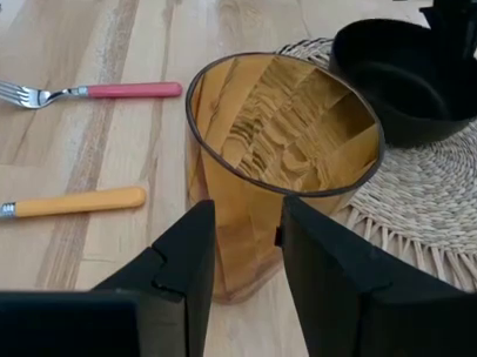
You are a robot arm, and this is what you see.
Relative position in the image: is the pink handle right or left of the bowl at (429, 93)? Left
If we drive the gripper forward 200 millimeters, do the fingertips go past the point where they'd be even with the bowl at (429, 93)? No
Would a 500 millimeters advance of the gripper leave its fingertips short of the spot where they're even with the pink handle? No
